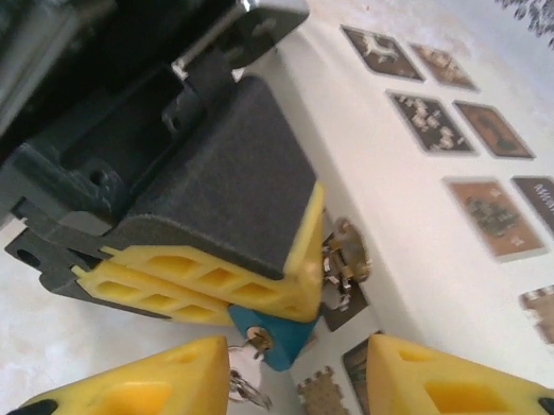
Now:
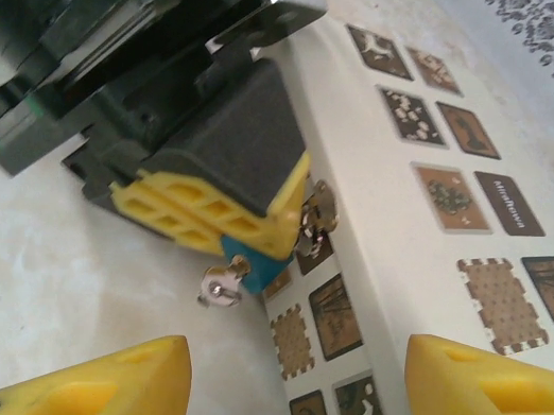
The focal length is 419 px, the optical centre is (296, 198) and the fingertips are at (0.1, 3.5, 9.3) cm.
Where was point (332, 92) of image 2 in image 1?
[338, 106]
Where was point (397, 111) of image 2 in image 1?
[414, 120]
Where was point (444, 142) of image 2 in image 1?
[472, 148]
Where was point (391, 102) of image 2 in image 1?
[406, 109]
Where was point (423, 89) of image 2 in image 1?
[437, 89]
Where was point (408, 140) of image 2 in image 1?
[433, 152]
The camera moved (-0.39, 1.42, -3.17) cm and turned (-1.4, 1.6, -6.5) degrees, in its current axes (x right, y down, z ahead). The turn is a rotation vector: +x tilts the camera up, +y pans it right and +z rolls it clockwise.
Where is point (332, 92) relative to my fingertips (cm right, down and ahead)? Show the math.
Same point in image 1: (338, 106)
Lens distortion: small
With the camera's turn undone = (338, 106) rotated by (1.4, -1.6, 6.5) degrees = (337, 100)
Disparity in y = 100 - 92 = 8 px, too small to triangulate
Estimated depth ≈ 19.6 cm
Right of the camera = (x - centre x) × depth / focal length = (332 - 296) × 19.6 / 419 = 1.7 cm
Down from the camera = (y - centre y) × depth / focal length = (92 - 198) × 19.6 / 419 = -5.0 cm
From the fingertips = (right, down, depth) - fingertips = (1.7, -5.0, 19.6) - (0.1, 3.5, 9.3) = (1.6, -8.5, 10.3) cm
Would the fingertips close on that exact spot? no
